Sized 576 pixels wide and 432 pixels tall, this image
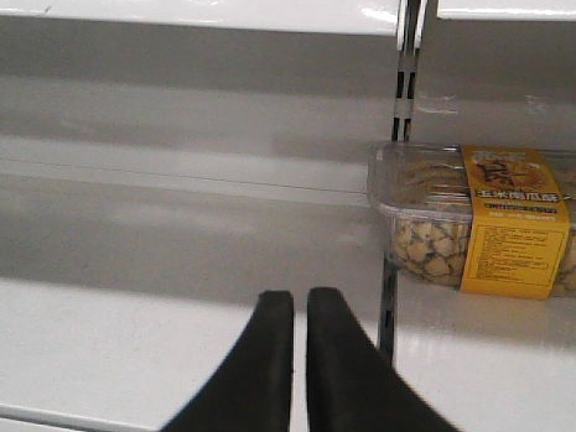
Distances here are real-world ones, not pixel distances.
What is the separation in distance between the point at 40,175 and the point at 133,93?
178 mm

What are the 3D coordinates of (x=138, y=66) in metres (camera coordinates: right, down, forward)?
(-0.164, -0.164, 0.664)

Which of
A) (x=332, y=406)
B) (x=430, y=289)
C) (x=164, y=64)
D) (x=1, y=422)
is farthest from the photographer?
(x=164, y=64)

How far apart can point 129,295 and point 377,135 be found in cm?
29.8

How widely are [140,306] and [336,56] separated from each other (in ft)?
1.012

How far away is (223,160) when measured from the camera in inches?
27.57

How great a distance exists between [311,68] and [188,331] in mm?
293

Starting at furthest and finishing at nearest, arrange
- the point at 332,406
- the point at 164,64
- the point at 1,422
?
the point at 164,64 > the point at 1,422 > the point at 332,406

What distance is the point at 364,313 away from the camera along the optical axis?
1.724 ft

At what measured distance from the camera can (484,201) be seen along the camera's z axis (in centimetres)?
50.2

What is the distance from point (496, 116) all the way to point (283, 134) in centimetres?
22.3

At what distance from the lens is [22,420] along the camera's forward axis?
437 millimetres

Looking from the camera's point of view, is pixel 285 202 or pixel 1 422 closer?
pixel 1 422

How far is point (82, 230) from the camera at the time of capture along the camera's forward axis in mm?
655

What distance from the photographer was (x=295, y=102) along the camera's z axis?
647 mm

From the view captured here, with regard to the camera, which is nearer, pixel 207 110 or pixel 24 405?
pixel 24 405

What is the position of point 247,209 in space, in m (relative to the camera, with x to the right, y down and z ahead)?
(-0.046, -0.007, 0.688)

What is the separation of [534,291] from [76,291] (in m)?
0.401

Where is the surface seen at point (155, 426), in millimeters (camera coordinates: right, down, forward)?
(-89, 141, 423)

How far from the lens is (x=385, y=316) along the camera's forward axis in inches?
20.66

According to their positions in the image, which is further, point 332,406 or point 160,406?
point 160,406

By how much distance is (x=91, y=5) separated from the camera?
0.888 feet

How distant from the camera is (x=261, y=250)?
615mm
